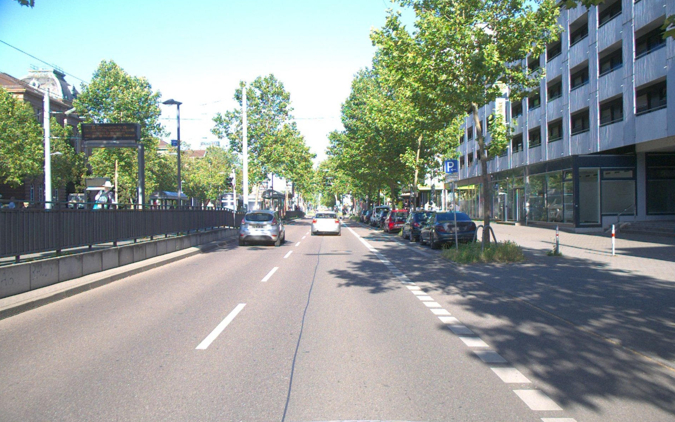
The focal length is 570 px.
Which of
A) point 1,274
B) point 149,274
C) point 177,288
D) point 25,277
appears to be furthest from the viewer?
point 149,274

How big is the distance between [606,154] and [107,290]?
29412 millimetres

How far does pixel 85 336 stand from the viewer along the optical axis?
262 inches

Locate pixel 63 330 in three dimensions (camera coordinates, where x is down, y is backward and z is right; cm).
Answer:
(137, -692, -329)

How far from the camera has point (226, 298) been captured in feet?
31.2

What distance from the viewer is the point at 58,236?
10746 millimetres

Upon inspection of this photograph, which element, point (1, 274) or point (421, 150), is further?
point (421, 150)

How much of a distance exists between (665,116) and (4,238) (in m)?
27.8

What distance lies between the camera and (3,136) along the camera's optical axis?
149 feet

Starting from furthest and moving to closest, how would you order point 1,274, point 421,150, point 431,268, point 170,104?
point 421,150
point 170,104
point 431,268
point 1,274

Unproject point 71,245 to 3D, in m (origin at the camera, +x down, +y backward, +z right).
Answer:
(0.64, -11.22, -5.18)

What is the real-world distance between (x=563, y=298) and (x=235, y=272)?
23.6 feet

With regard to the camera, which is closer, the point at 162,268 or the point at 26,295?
the point at 26,295

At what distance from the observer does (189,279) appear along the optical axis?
11751mm

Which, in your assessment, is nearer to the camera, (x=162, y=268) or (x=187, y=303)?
(x=187, y=303)

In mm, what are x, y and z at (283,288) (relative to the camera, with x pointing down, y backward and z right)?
(1388, -10843, -1023)

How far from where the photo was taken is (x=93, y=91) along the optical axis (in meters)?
44.1

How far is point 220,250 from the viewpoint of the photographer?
65.9 ft

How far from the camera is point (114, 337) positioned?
6502 mm

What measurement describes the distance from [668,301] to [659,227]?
20.7 meters

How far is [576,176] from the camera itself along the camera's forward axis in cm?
3997

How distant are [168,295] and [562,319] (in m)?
6.27

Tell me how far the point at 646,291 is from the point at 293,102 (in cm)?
3967
